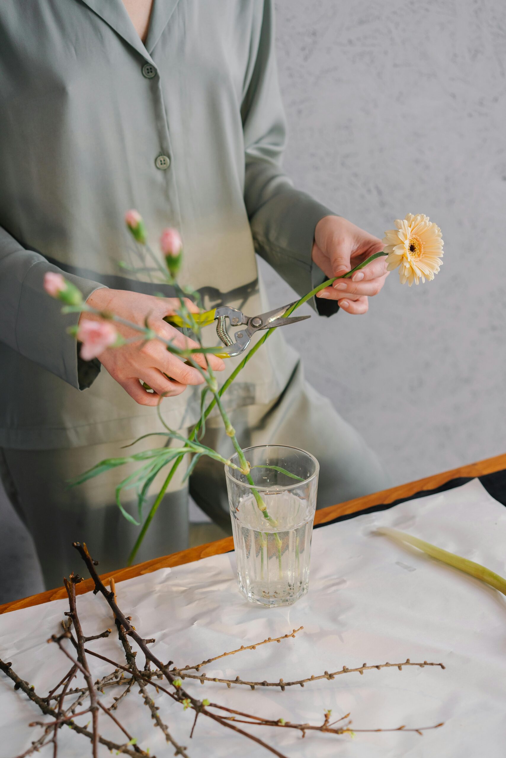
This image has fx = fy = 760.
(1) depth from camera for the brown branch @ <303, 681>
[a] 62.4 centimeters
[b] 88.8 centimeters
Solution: a
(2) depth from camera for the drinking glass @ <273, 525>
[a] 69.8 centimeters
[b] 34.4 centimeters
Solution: a
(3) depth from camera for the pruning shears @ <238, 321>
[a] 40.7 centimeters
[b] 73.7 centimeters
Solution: b
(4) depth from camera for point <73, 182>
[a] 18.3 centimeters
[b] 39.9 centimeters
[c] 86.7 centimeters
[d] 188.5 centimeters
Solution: c
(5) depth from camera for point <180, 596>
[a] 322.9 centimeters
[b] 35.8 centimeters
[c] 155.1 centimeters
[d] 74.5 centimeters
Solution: d
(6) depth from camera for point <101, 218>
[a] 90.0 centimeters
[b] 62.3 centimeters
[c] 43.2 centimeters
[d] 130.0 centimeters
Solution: a
